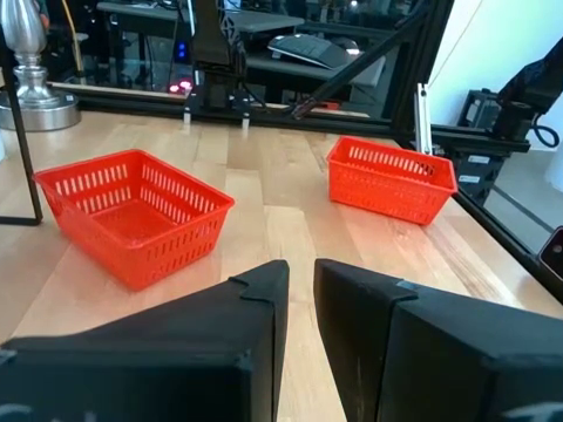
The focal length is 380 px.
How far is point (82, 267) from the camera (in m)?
0.327
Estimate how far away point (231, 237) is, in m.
0.399
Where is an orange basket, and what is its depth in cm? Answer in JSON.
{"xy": [140, 215], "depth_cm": 40.9}
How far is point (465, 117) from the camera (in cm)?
348.6
